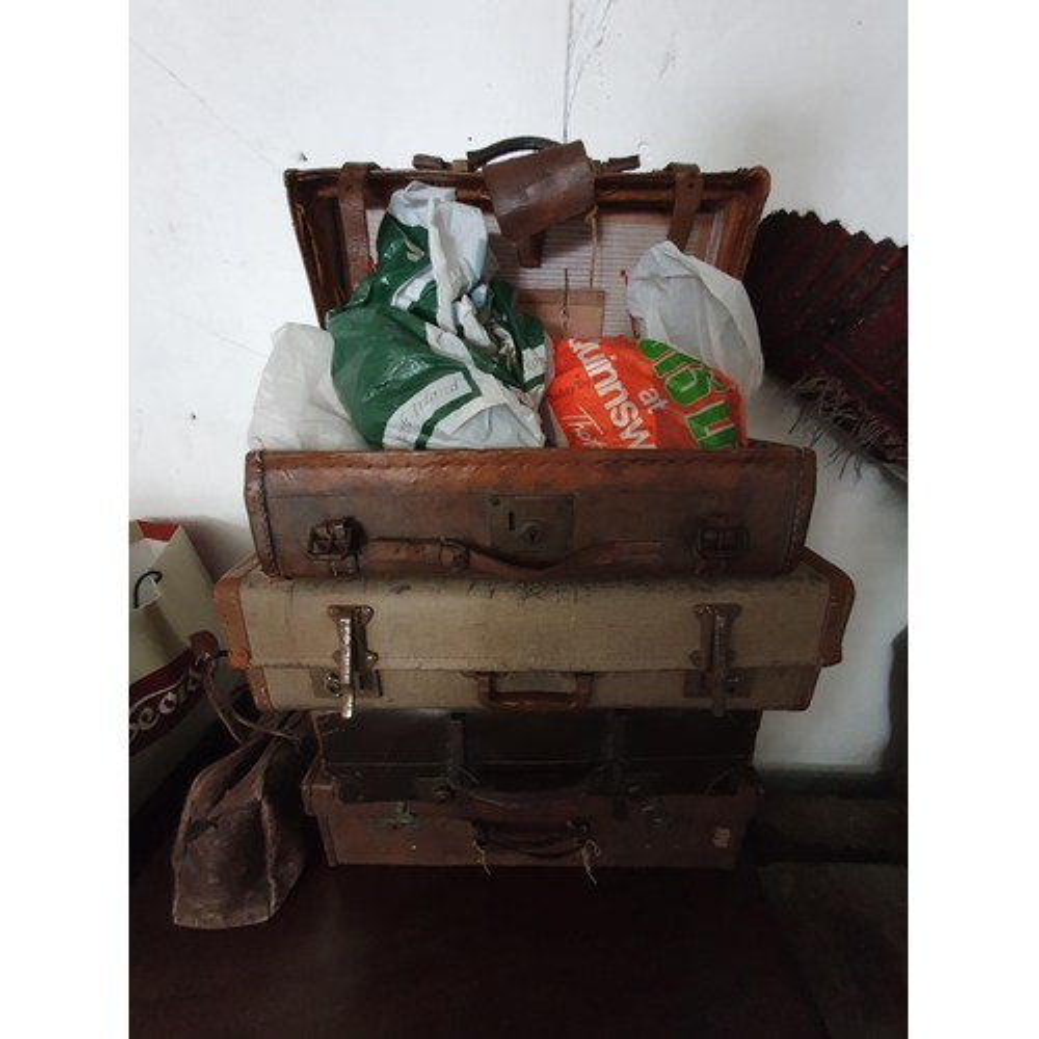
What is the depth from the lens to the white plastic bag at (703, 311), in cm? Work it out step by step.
Edge pixels: (627, 278), (764, 365)
Real size across the line of sight: about 27.4 cm
Size in the image = sqrt((764 - 627)^2 + (365 - 278)^2) = 162 px
Focal length: about 490 px
Depth = focal length * real size / size in the image = 490 * 27.4 / 162 = 82.9 cm
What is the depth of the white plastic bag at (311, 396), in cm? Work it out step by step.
Edge pixels: (306, 324), (306, 450)
Real size across the line of sight: about 18.2 cm
Size in the image = 450 - 324 = 126 px
Depth = focal length * real size / size in the image = 490 * 18.2 / 126 = 70.8 cm
